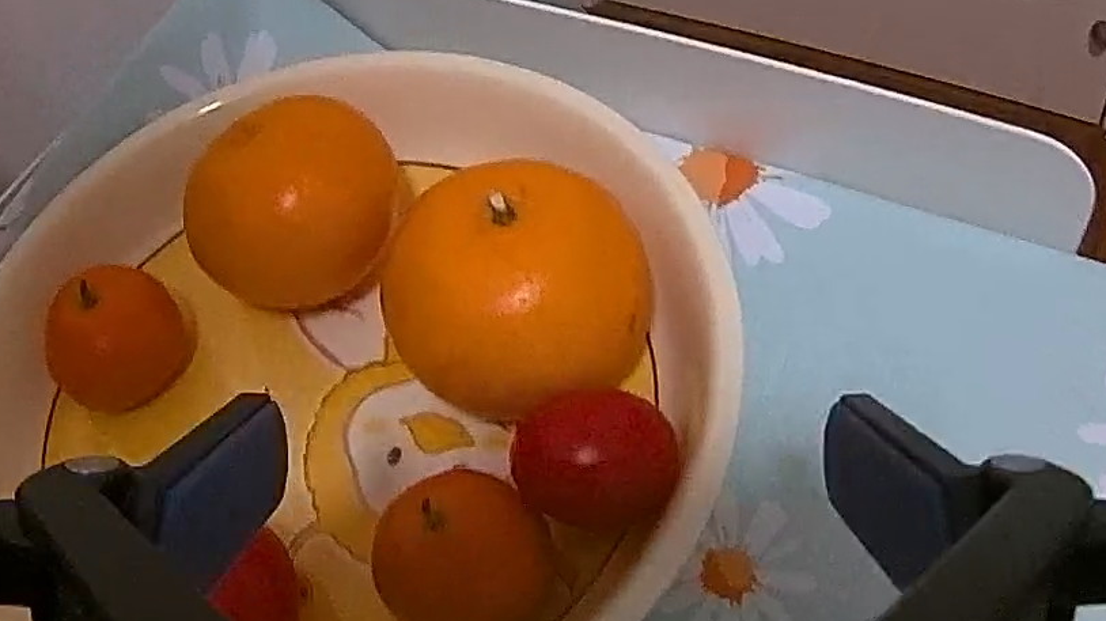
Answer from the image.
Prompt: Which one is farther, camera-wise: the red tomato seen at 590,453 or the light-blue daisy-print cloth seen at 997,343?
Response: light-blue daisy-print cloth

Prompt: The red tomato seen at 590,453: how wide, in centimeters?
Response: 3.4

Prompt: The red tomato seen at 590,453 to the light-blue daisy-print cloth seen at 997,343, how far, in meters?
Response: 0.115

